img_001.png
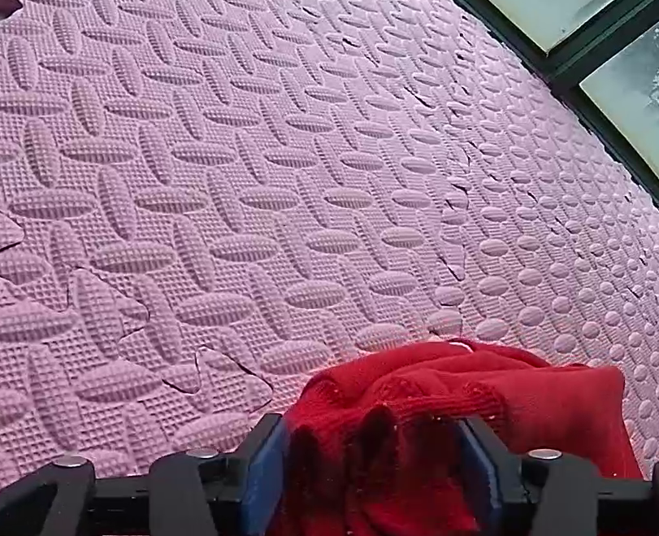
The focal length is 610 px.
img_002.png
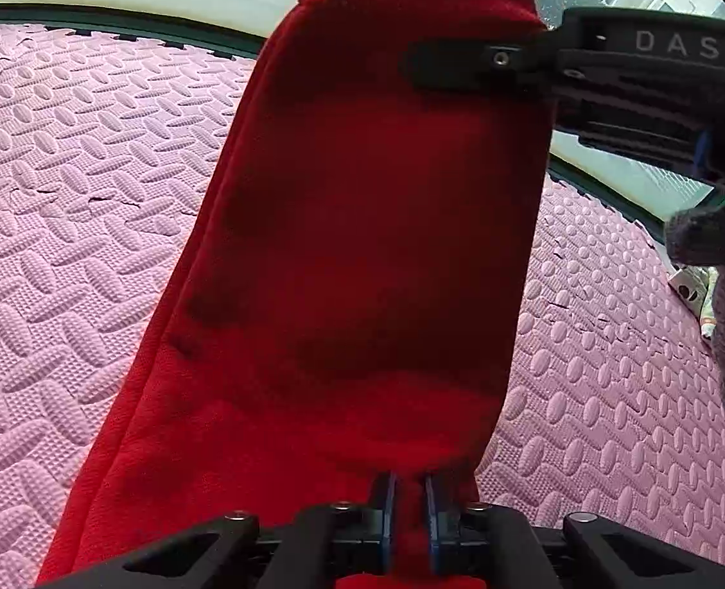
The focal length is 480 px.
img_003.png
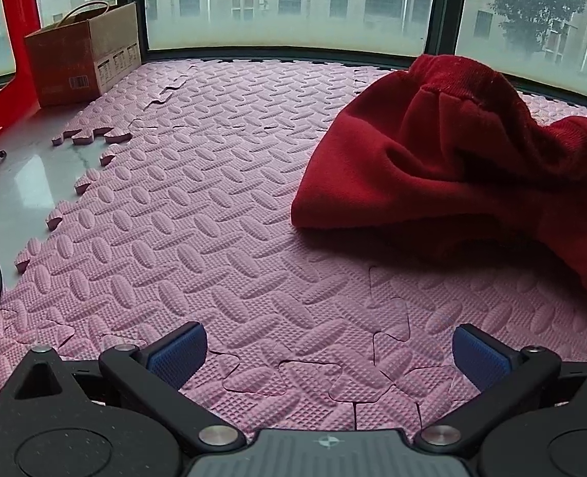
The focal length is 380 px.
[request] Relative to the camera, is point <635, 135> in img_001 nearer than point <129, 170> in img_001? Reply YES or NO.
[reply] NO.
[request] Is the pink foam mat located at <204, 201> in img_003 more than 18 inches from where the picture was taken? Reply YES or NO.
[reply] NO.
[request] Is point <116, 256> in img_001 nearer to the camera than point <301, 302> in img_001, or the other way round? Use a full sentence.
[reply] Depth-wise, of point <301, 302> in img_001 and point <116, 256> in img_001, the nearer is point <116, 256> in img_001.
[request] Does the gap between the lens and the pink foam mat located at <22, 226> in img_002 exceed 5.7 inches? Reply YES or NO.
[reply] YES.
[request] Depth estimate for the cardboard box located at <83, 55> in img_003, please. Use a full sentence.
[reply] From the lens, the cardboard box located at <83, 55> in img_003 is about 19.3 inches away.
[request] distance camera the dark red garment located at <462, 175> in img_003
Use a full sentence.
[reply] Along the camera's viewing axis, the dark red garment located at <462, 175> in img_003 is 9.9 inches out.
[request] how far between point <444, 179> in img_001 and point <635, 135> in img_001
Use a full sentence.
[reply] From point <444, 179> in img_001 to point <635, 135> in img_001 it is 20.5 inches.
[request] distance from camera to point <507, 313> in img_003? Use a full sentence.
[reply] Seen from the camera, point <507, 313> in img_003 lies at a depth of 8.6 inches.
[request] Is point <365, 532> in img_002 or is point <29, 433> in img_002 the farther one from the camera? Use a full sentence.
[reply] Ranking point <365, 532> in img_002 and point <29, 433> in img_002 by depth, the farther comes out as point <29, 433> in img_002.
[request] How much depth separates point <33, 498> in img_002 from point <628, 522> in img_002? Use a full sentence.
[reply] Relative to the camera, point <628, 522> in img_002 is deeper than point <33, 498> in img_002 by 4.2 inches.
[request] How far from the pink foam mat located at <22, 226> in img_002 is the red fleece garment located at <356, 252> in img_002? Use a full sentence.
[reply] Measured point to point, the red fleece garment located at <356, 252> in img_002 and the pink foam mat located at <22, 226> in img_002 are 7.8 inches apart.
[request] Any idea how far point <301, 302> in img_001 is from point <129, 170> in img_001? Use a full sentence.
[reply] Taking depth into account, point <301, 302> in img_001 and point <129, 170> in img_001 are 3.7 inches apart.
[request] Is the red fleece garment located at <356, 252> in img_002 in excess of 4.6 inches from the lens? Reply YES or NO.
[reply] YES.
